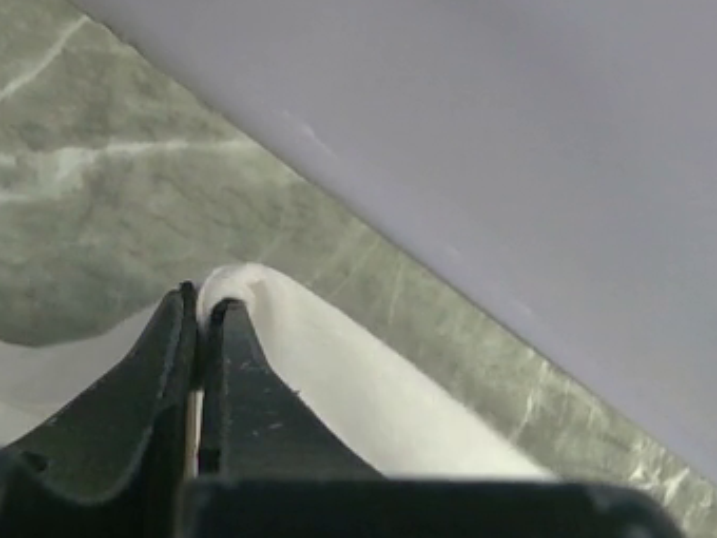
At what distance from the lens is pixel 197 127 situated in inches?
10.05

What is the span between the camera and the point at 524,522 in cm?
3.4

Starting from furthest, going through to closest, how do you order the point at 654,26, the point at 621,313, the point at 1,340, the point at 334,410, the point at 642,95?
1. the point at 621,313
2. the point at 334,410
3. the point at 1,340
4. the point at 642,95
5. the point at 654,26

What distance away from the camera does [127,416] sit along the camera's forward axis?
0.09 metres

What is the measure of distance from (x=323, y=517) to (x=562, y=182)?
0.22 metres

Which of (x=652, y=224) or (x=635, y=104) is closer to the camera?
(x=635, y=104)

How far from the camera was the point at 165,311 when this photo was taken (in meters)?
0.13

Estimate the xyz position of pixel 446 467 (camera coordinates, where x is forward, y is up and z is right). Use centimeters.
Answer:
(30.8, -7.1, 3.0)

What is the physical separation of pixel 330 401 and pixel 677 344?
12.7 centimetres

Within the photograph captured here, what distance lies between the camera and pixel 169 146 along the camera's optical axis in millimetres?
249

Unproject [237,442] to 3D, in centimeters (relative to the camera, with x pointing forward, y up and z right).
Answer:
(8.2, -1.7, -1.2)

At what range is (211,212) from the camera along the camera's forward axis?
0.26m

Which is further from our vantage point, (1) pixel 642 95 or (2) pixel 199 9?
(2) pixel 199 9

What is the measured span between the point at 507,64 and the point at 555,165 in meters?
0.04

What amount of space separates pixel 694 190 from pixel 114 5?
6.62 inches

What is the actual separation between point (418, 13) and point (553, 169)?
0.213 ft

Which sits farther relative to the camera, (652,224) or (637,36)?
(652,224)

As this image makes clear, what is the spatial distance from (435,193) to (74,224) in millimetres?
117

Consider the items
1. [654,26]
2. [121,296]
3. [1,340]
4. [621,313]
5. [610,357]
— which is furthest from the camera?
[610,357]

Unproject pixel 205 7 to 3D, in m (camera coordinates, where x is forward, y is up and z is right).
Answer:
(0.227, 0.074, -0.043)

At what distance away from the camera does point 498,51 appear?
200 millimetres

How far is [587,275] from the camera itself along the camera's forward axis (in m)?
0.29

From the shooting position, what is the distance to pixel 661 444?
0.40m
